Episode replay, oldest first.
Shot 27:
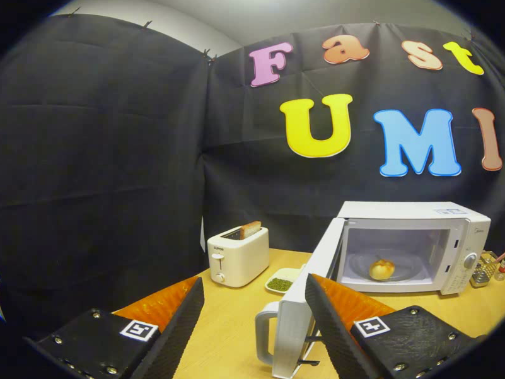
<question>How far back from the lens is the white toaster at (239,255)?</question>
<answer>50.0 centimeters</answer>
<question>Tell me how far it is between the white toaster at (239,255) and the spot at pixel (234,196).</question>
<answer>47.8 centimeters</answer>
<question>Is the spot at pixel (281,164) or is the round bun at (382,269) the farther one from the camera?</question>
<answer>the spot at pixel (281,164)</answer>
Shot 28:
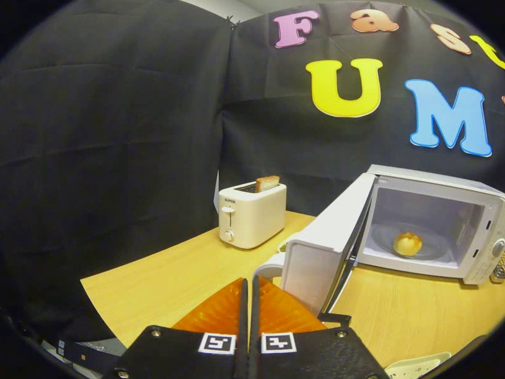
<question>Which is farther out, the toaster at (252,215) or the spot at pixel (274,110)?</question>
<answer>the spot at pixel (274,110)</answer>
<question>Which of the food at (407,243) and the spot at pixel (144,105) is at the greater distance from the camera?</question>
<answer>the spot at pixel (144,105)</answer>
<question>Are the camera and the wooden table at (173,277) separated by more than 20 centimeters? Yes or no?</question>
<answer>yes</answer>
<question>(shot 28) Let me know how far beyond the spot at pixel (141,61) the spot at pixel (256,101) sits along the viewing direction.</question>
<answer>29.2 centimeters</answer>
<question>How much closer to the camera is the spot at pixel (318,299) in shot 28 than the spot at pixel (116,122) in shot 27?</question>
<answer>51.0 centimeters</answer>
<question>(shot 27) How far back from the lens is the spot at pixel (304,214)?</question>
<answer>81.2 centimeters</answer>
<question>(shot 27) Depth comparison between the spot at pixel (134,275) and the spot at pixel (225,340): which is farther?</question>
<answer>the spot at pixel (134,275)</answer>
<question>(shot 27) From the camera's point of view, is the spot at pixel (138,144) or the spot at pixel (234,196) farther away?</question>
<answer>the spot at pixel (234,196)</answer>
